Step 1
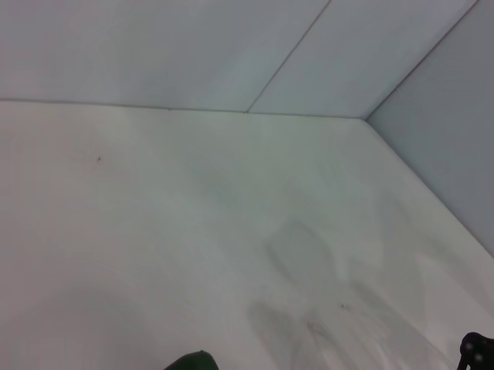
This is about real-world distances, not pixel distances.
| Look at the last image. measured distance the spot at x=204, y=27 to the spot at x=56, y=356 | 31.6cm |
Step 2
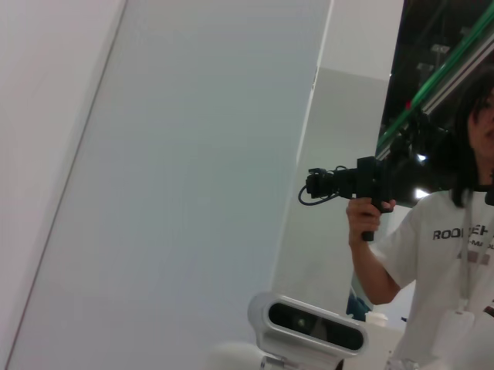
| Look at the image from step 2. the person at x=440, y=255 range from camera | 97.3cm |
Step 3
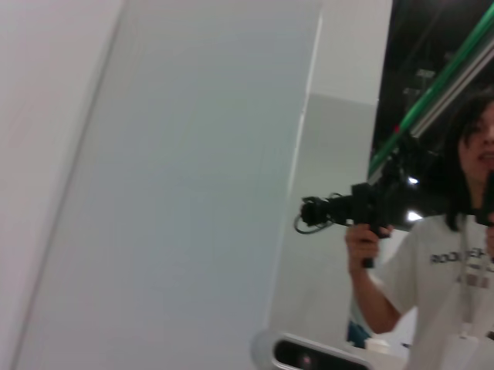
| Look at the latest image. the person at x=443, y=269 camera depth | 96.0cm |
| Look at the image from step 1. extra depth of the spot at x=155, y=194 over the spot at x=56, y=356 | 13.9cm |
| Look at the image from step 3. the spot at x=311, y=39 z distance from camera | 82.7cm |
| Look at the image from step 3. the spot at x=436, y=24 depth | 351.2cm |
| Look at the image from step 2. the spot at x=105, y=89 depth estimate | 79.1cm |
